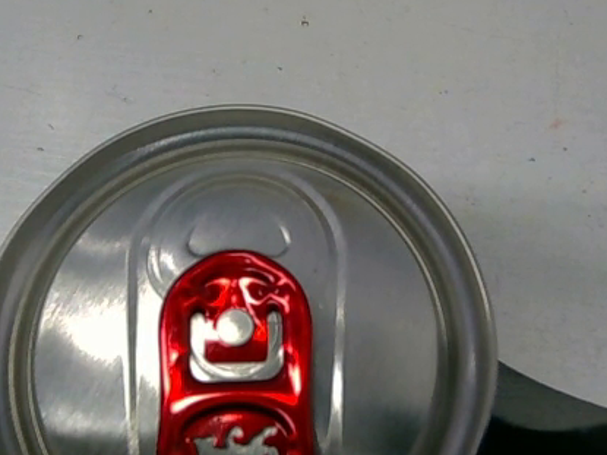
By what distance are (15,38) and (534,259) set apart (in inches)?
8.30

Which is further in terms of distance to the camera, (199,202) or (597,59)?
(597,59)

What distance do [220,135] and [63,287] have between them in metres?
0.032

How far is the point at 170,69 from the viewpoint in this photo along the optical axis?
216 mm

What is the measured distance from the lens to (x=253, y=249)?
8.2cm

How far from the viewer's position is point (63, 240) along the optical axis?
81mm

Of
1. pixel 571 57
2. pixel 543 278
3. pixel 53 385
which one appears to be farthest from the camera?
pixel 571 57

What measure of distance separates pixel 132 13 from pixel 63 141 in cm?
5.9

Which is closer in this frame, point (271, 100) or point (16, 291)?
point (16, 291)

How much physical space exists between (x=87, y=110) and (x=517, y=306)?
6.66 inches

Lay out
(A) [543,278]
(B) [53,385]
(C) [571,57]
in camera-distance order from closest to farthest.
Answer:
1. (B) [53,385]
2. (A) [543,278]
3. (C) [571,57]

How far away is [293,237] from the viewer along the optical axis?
3.27 inches

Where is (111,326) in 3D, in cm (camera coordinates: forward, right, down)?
(7.7, -2.6, 1.4)

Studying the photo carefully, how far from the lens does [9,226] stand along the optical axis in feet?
0.636

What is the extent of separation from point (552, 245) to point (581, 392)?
5.0cm

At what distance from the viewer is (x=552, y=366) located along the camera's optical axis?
192 millimetres

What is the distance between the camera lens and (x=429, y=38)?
228 millimetres

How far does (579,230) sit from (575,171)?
23 mm

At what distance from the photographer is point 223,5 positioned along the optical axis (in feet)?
0.743

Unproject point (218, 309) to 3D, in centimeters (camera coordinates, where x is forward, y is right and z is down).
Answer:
(7.7, -1.1, 1.1)

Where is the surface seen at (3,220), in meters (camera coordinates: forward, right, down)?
(0.194, -0.104, -0.003)

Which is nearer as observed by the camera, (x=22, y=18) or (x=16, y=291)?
(x=16, y=291)

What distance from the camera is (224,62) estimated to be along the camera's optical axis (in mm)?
219
